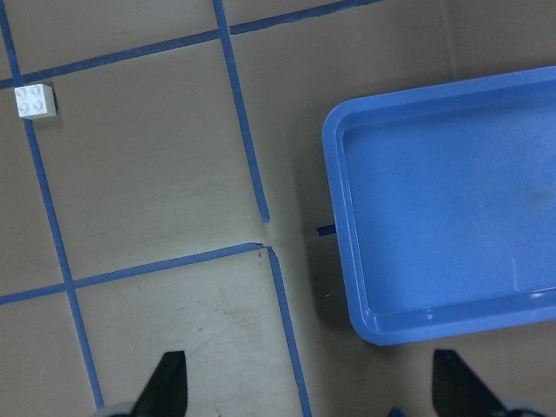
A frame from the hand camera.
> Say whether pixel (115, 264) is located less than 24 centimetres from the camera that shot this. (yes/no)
No.
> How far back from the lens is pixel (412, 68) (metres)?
Estimated at 0.45 metres.
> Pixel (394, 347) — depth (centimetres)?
About 47 centimetres.
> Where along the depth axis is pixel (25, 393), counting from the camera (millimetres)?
Around 483 millimetres.
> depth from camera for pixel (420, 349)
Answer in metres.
I'd say 0.47 metres.
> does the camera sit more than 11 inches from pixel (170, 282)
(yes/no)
Yes.
